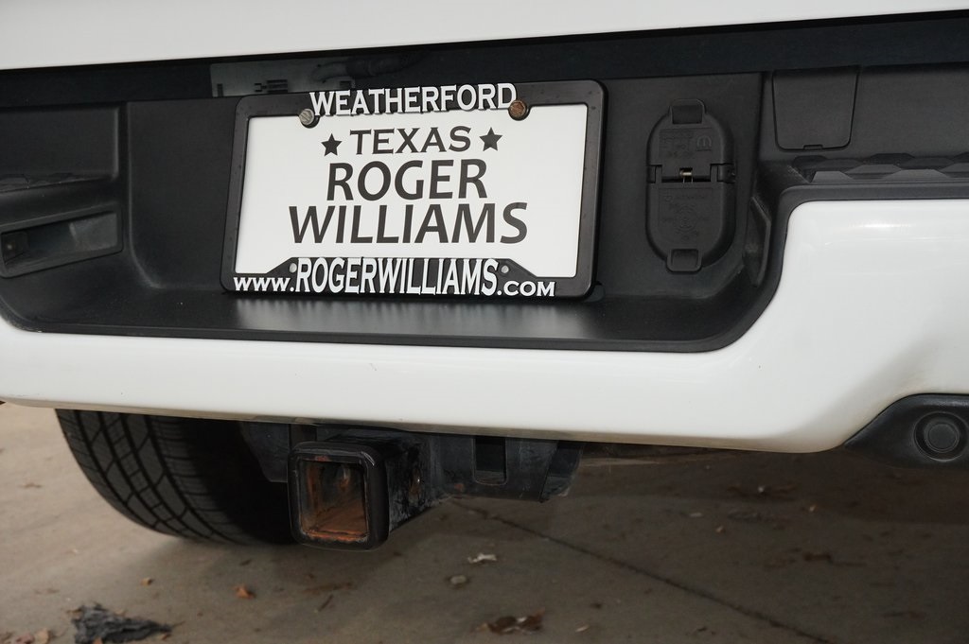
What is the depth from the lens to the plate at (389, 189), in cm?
106.2
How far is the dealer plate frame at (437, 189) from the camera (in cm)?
106.2
